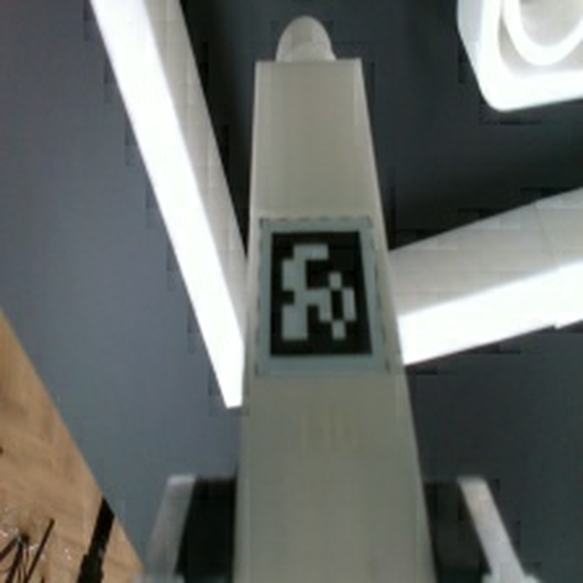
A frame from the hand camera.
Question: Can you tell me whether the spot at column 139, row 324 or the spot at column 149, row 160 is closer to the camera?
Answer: the spot at column 149, row 160

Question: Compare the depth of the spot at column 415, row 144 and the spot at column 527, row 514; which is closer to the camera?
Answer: the spot at column 415, row 144

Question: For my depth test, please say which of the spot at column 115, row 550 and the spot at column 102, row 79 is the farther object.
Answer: the spot at column 115, row 550

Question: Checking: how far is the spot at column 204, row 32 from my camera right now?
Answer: 7.5 inches

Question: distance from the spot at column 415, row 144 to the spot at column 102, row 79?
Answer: 6.1 inches

